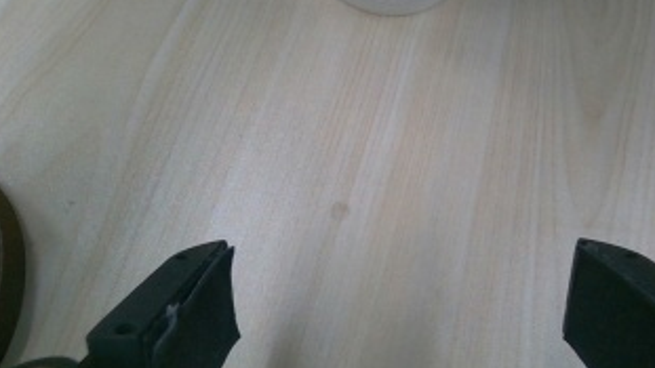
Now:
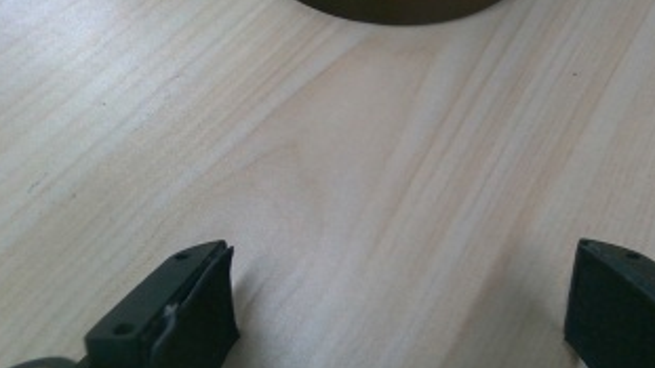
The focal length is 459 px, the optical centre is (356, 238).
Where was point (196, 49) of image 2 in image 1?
out of view
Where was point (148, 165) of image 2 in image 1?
out of view
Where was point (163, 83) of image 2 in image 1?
out of view
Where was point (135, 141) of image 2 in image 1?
out of view
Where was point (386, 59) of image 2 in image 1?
out of view
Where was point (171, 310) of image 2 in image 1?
on the gripper
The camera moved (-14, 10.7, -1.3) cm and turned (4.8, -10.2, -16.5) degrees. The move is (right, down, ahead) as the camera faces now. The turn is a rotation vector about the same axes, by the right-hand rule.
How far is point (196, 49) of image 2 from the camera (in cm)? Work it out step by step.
Same point in image 1: out of view, so can't triangulate
Depth ≈ 13.7 cm
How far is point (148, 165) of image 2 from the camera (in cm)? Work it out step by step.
Same point in image 1: out of view, so can't triangulate
Depth ≈ 12.1 cm
